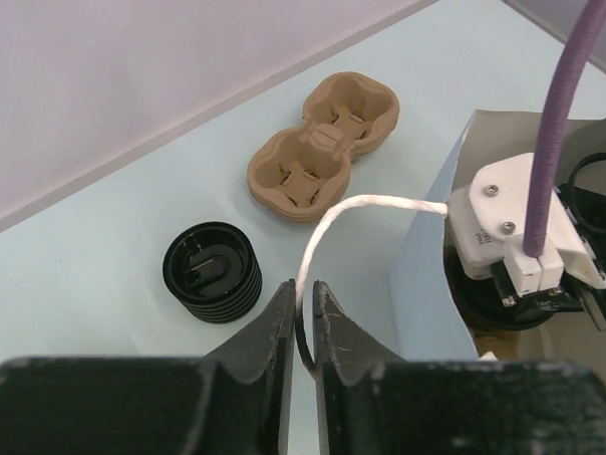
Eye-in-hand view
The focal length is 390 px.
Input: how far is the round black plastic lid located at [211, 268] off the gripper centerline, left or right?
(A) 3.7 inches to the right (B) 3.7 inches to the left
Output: (B) 3.7 inches to the left
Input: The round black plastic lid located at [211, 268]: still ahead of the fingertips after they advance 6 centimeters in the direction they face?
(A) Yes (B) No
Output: (A) Yes
